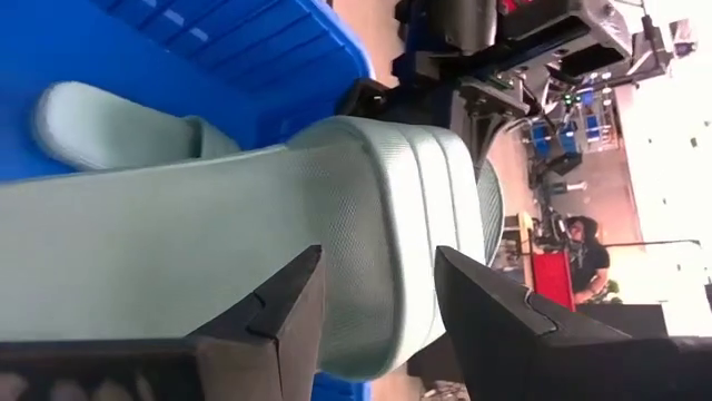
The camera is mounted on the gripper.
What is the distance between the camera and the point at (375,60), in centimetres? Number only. 280.0
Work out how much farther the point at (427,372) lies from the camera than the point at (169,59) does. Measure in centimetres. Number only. 210.6
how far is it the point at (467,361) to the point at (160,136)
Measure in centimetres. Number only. 40.7
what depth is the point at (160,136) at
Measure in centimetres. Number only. 39.5
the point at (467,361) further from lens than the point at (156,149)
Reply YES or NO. NO.
